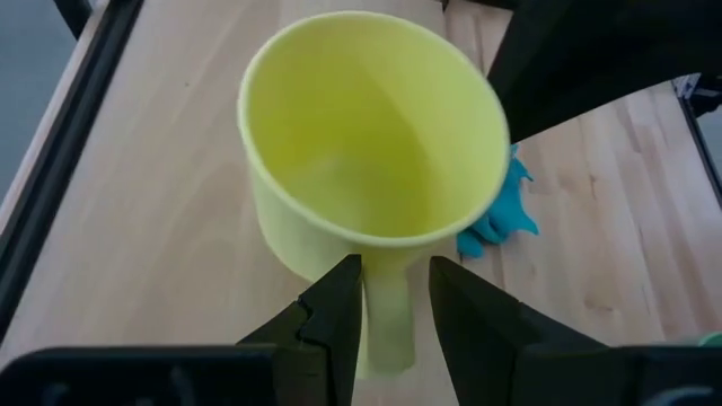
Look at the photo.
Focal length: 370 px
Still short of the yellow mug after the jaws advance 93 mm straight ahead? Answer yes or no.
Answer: no
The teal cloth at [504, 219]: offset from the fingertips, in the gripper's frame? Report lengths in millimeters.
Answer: right by 127, down by 79 and forward by 237
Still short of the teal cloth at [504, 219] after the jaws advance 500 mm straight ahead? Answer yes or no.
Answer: no
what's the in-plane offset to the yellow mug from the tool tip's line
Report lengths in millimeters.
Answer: left by 7 and up by 36
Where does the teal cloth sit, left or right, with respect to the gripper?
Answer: right
